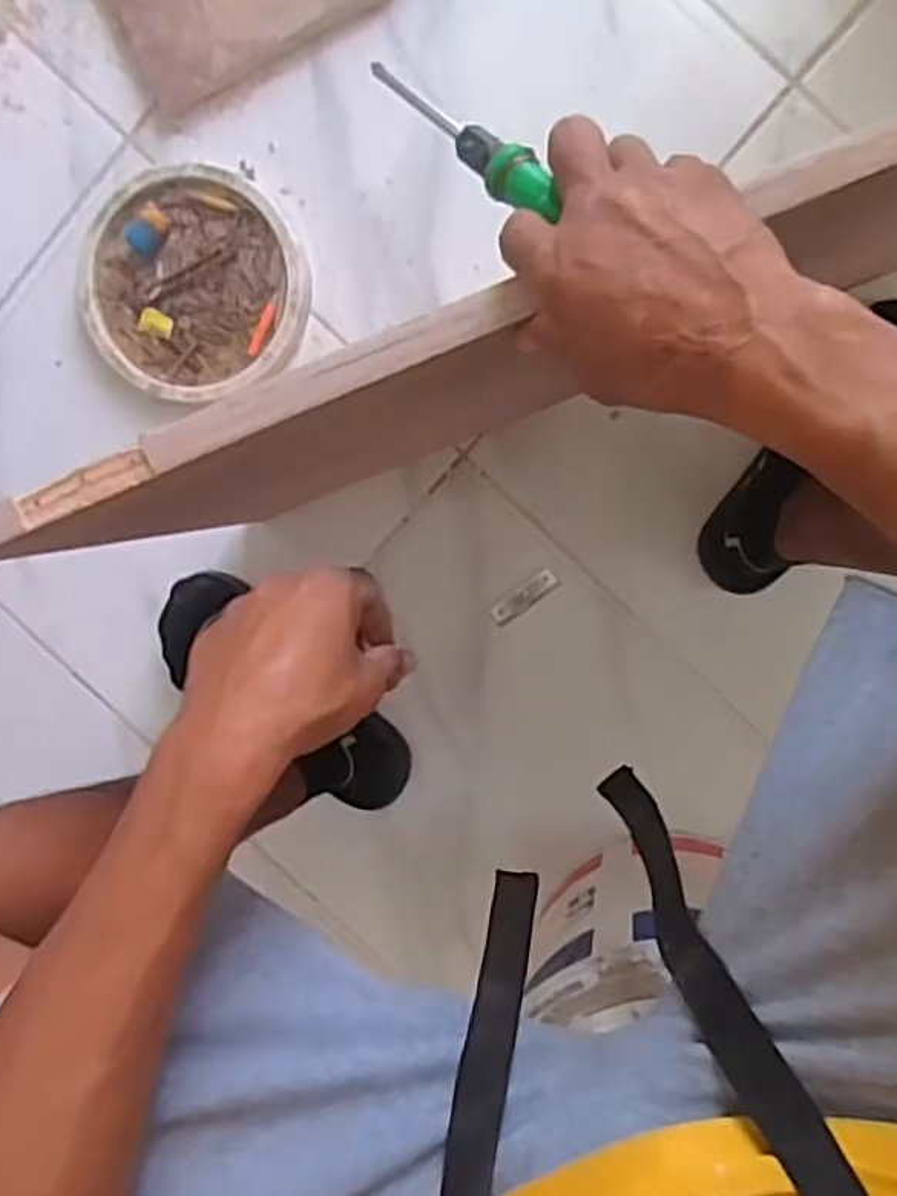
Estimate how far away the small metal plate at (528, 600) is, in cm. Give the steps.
Edge pixels: (492, 622), (556, 575)
True size ≈ 6.9 cm
Apparent size = √((556 − 492)² + (622 − 575)²) = 79 px
Focal length ≈ 900 px
Depth = focal length × true size / apparent size = 900 × 6.9 / 79 = 78.6 cm
